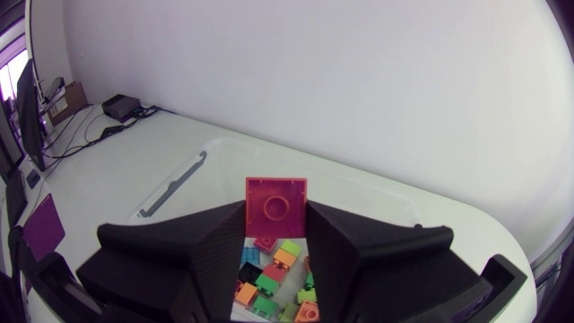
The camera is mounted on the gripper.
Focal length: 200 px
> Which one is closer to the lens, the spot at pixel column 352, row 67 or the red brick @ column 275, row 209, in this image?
the red brick @ column 275, row 209
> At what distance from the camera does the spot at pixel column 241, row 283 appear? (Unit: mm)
roughly 249 mm
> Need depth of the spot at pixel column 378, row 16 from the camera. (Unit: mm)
roughly 293 mm
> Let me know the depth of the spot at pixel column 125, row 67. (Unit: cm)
roughly 68.8 cm
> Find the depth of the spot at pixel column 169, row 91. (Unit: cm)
roughly 64.8 cm
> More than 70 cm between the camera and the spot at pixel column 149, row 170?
no
